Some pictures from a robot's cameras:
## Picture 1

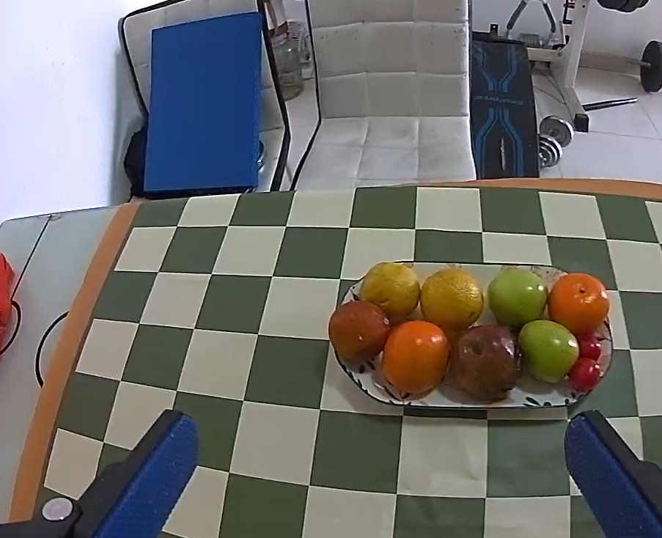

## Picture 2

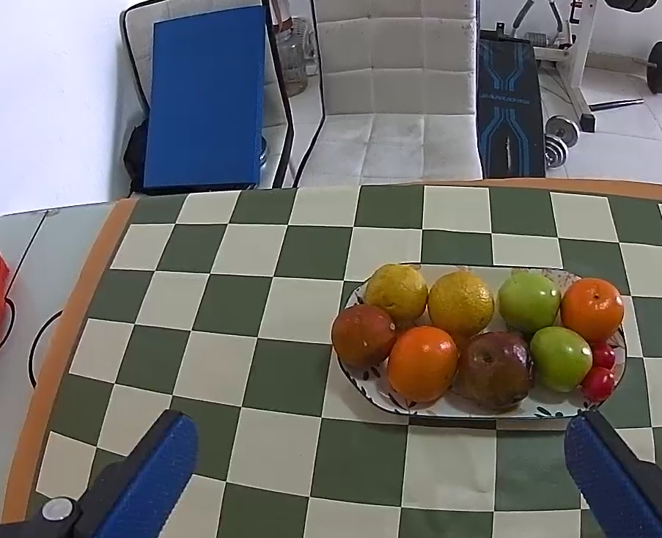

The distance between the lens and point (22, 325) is 52.2 cm.
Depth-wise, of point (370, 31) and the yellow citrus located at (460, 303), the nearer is the yellow citrus located at (460, 303).
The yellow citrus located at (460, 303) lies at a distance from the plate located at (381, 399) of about 10.6 cm.
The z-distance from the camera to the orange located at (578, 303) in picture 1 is 36.8 cm.
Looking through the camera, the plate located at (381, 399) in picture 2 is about 37.0 cm away.
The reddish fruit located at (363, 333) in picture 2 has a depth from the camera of 36.3 cm.
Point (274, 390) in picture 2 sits 41.7 cm from the camera.
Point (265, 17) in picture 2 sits 91.6 cm from the camera.
